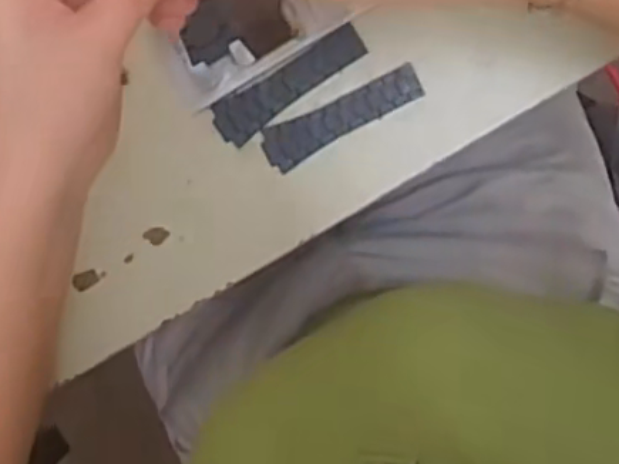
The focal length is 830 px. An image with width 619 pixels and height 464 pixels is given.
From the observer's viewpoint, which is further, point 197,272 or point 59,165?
point 197,272

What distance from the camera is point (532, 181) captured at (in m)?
0.58

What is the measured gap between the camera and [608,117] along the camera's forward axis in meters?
0.66

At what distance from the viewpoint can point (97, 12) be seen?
30.5cm

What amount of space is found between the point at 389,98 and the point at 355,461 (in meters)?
0.18

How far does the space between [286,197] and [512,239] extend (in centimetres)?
20.0

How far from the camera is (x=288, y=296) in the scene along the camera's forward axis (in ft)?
1.88

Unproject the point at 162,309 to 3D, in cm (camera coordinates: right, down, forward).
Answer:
(-7.9, 4.2, 44.5)

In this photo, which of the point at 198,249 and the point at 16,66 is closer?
the point at 16,66

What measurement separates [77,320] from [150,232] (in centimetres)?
6.3

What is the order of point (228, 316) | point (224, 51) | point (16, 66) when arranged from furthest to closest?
point (228, 316)
point (224, 51)
point (16, 66)

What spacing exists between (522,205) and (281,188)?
216 mm

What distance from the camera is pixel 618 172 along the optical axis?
2.182 feet

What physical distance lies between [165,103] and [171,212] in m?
0.06

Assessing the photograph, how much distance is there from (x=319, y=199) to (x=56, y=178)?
0.15 meters

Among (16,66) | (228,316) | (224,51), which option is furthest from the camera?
(228,316)

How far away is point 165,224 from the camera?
44.1 centimetres

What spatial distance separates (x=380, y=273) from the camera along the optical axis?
1.856 ft

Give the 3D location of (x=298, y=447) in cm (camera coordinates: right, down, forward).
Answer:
(-0.5, 9.2, 35.4)

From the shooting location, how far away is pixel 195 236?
0.44 metres

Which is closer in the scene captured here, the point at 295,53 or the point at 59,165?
the point at 59,165

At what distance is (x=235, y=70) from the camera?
42.0 centimetres

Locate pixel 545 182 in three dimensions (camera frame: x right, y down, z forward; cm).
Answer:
(16.5, -3.4, 58.9)
